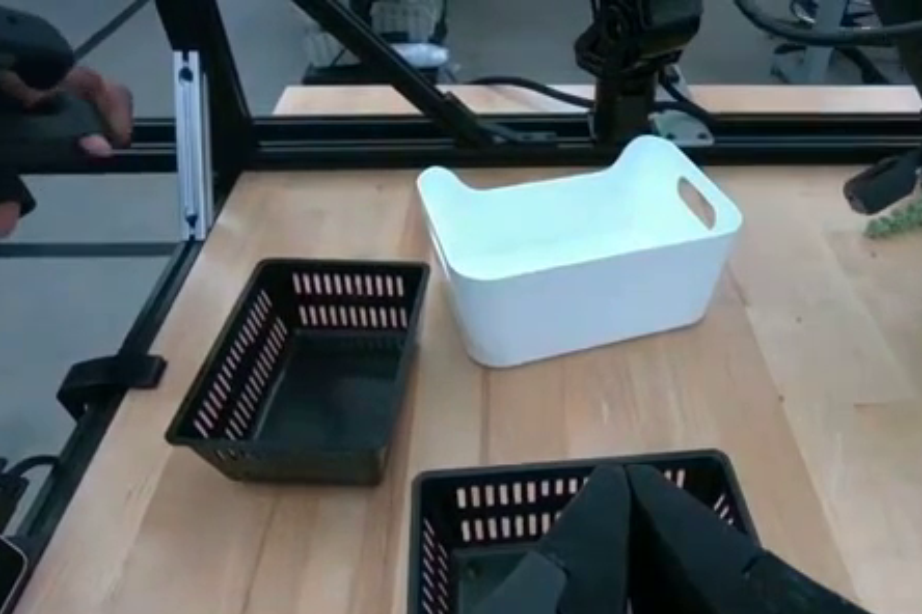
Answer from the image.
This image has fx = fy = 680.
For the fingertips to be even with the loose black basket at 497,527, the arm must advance 20 cm.
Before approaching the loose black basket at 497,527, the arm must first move 4 cm left and 14 cm down.
